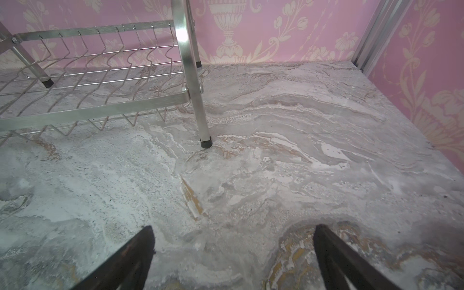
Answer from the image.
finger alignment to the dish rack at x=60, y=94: Left by 33.8 cm / up by 2.1 cm.
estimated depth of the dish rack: 32.1 cm.
